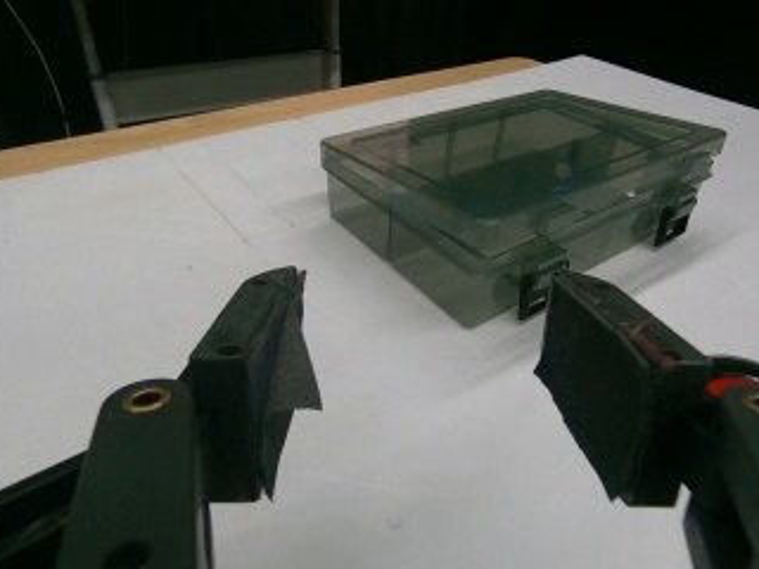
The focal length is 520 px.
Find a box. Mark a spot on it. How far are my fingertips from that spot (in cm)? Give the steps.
Where the fingertips would meet: pixel (419, 314), depth ~ 11.2 cm
Box: pixel (451, 212), depth ~ 21.7 cm
Forward = object depth - fingertip depth = 21.7 - 11.2 = 10.5 cm
Right of the fingertips ~ 2.4 cm
Down from the fingertips ~ -3.7 cm
Straight-line distance = sqrt(forward**2 + right**2 + down**2) = sqrt(10.5**2 + 2.4**2 + (-3.7)**2) = 11.4 cm
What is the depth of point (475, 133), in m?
0.352
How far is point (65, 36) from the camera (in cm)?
135.9
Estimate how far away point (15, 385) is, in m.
0.201
